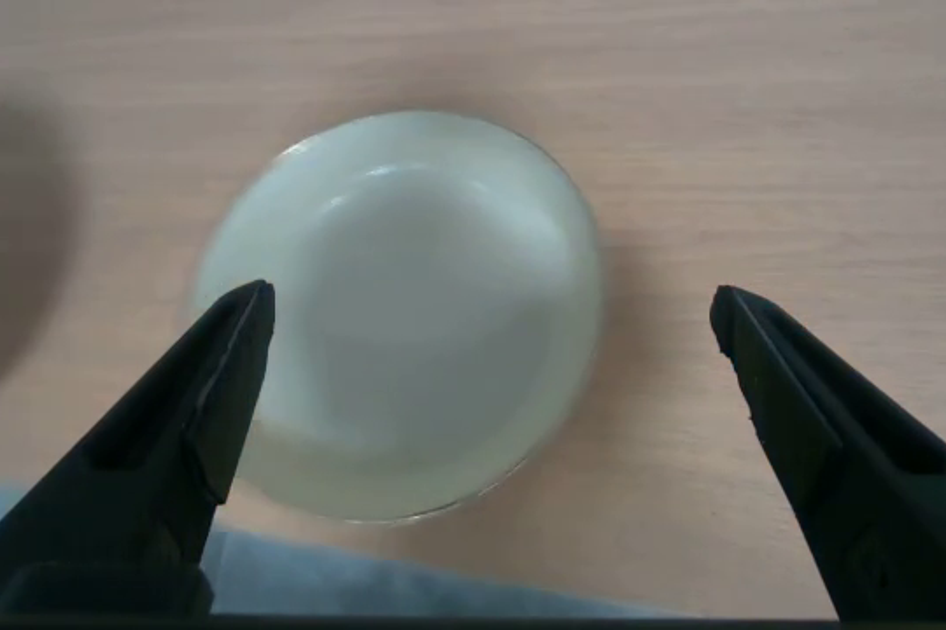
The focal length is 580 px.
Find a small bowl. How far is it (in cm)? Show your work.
Location: (412, 224)
Edges: (351, 123), (461, 499)
Apparent size = √((461 - 351)² + (499 - 123)²) = 392 px
Physical size ≈ 12.6 cm
Distance from the camera = focal length × physical size / apparent size = 580 × 12.6 / 392 = 18.6 cm
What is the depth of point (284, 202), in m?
0.19
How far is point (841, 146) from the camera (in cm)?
18.0
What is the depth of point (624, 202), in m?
0.18
